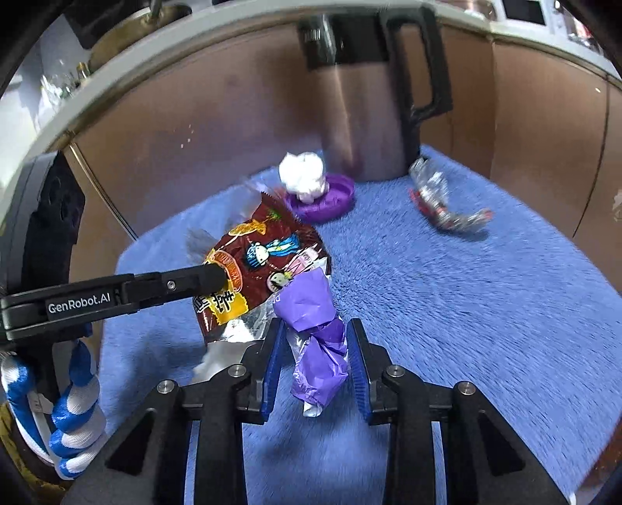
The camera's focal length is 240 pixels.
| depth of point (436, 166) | 0.301 metres |
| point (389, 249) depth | 0.220 metres |
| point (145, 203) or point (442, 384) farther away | point (145, 203) |
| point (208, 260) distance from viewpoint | 0.157 metres |
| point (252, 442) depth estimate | 0.129 metres |
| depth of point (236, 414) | 0.061 metres |
